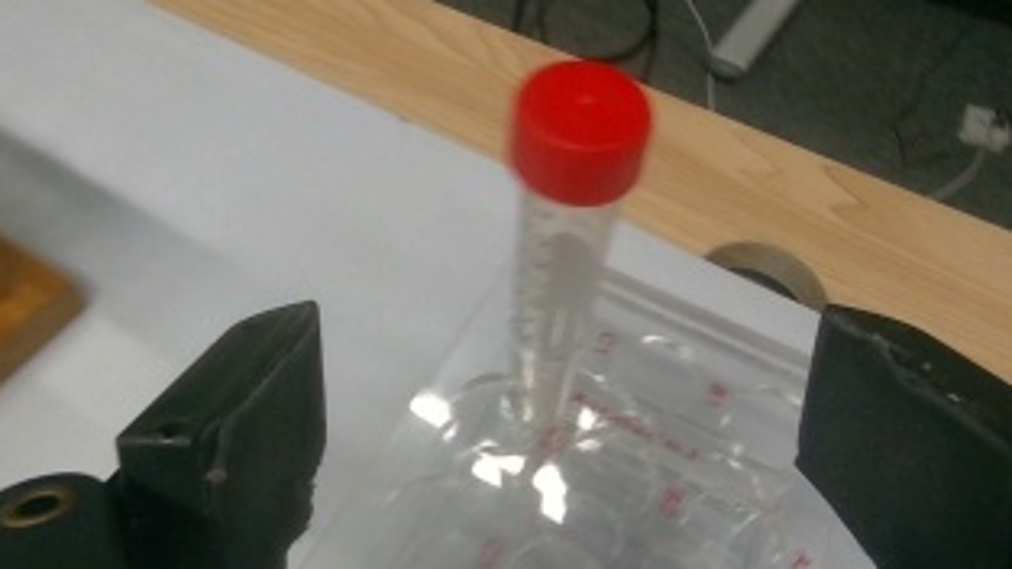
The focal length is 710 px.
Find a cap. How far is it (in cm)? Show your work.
Location: (583, 118)
Endpoints: (580, 63), (580, 205)
Size in the image = 205 − 63 = 142 px
Real size ≈ 2.1 cm
Distance = focal length × real size ÷ size in the image = 710 × 2.1 ÷ 142 = 10.5 cm
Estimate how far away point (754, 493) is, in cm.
20.0
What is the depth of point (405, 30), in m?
0.35
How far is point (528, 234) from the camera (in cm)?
11.6
